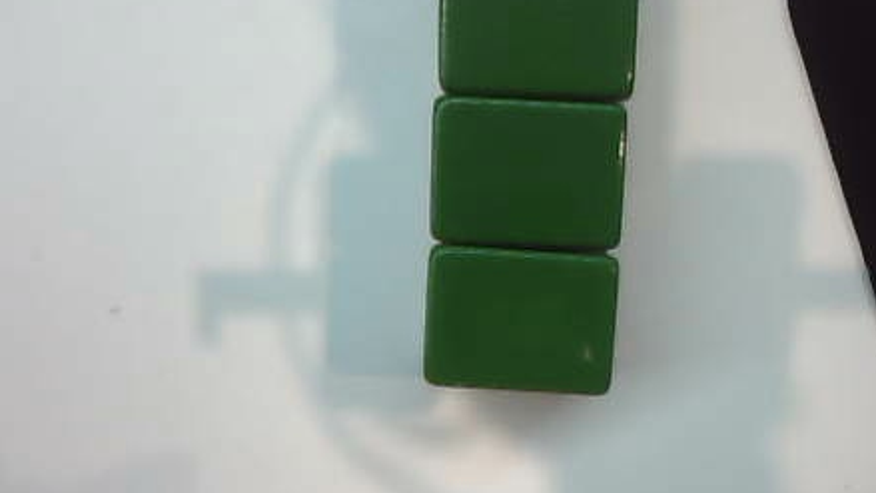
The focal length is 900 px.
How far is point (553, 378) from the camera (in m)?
0.21
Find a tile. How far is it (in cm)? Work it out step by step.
Location: (515, 318)
Edges: (427, 314), (612, 326)
Apparent size = sqrt((612 - 427)**2 + (326 - 314)**2) = 185 px
Physical size ~ 4.2 cm
Depth = focal length * physical size / apparent size = 900 * 4.2 / 185 = 20.4 cm
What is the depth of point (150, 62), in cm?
24.0
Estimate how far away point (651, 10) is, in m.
0.24
